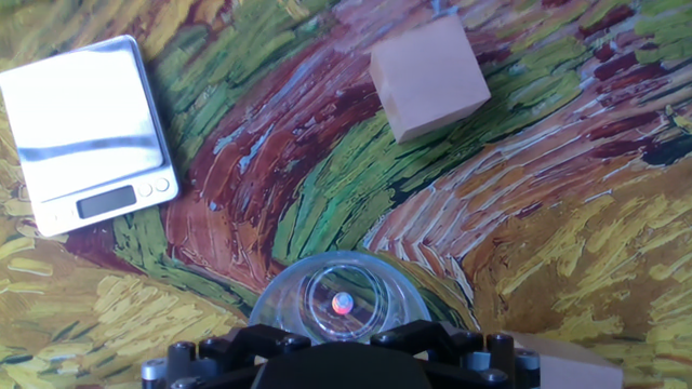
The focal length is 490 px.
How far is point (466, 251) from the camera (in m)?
0.36
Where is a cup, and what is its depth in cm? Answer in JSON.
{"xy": [337, 300], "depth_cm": 35.4}
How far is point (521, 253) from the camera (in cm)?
35.8
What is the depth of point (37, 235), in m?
0.36
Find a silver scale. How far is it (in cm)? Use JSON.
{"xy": [88, 129], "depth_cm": 35.4}
